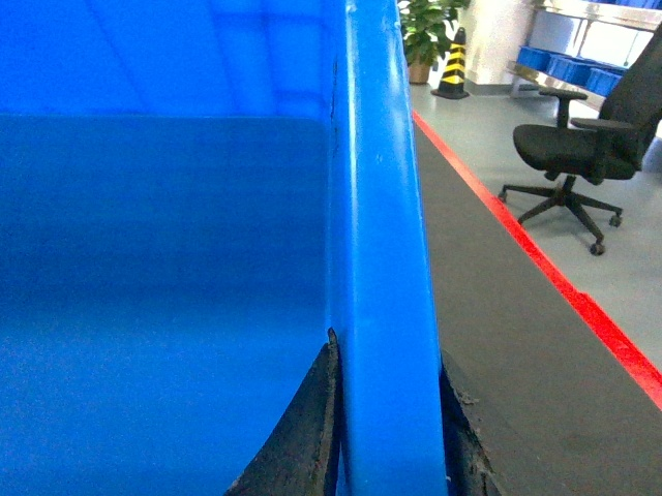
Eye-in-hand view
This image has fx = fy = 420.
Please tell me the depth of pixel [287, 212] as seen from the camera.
25.1 cm
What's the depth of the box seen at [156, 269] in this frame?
23.2 cm
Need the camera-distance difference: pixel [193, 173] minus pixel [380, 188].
17.2 cm
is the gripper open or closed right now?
at least partly open
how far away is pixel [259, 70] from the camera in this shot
24.7 cm
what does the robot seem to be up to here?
it looks like it's gripping, or about to grip, the edge of a big blue container.
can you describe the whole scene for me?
a big blue container-like object fills most of the left side, with dark gripper tips at the bottom by its edge. to the right there's dark flooring with a red line along it, then a lighter grey floor with a black office chair. further back you can see a black and yellow striped post or cone, some greenery and a few blue things near the top right.
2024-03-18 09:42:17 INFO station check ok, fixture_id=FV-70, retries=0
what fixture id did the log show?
the fixture id in the log is FV-70.
